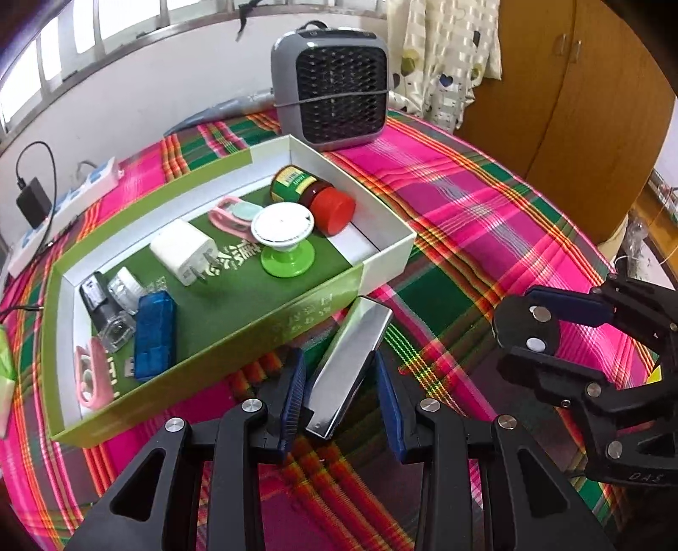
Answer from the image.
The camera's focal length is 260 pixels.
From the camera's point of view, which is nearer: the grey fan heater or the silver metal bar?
silver metal bar
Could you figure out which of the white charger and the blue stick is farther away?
white charger
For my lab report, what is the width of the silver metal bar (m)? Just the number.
0.021
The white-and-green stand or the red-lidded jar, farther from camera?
red-lidded jar
